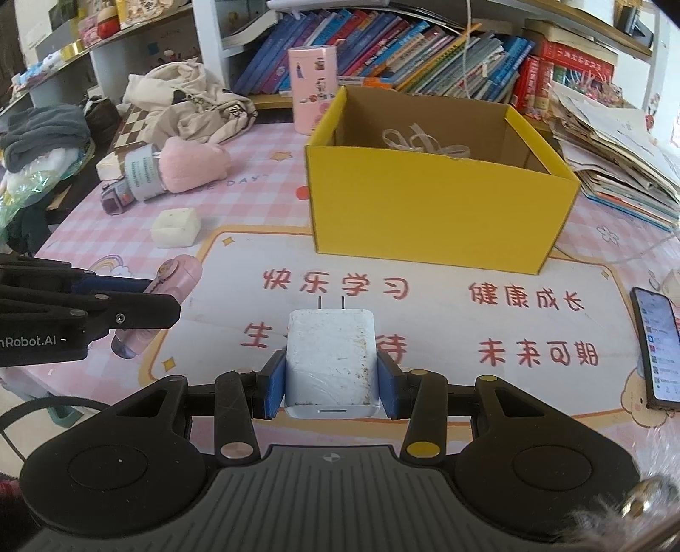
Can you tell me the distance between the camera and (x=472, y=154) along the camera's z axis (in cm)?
40.7

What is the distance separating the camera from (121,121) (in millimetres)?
544

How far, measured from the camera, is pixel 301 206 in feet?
1.26

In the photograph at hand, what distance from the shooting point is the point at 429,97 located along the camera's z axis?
1.179ft

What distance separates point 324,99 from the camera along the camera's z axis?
483 mm

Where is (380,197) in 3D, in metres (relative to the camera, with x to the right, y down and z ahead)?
(0.044, -0.072, 0.259)

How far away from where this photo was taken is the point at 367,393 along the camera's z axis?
0.12 metres

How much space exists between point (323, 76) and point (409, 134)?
0.617 ft

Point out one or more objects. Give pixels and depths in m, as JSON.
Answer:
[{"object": "counter", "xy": [255, 200], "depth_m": 0.400}, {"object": "yellow box", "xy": [438, 212], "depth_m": 0.260}]

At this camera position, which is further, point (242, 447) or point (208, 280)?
point (208, 280)

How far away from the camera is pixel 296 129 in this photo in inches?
21.42

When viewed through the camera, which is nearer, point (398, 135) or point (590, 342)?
point (590, 342)

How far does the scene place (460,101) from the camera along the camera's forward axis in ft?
1.16

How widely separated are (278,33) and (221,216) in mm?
469

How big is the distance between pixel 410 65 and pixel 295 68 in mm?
258

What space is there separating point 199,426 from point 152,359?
8.5 centimetres

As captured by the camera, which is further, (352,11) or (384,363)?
(352,11)

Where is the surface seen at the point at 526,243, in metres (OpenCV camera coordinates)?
(0.192, -0.038, 0.263)
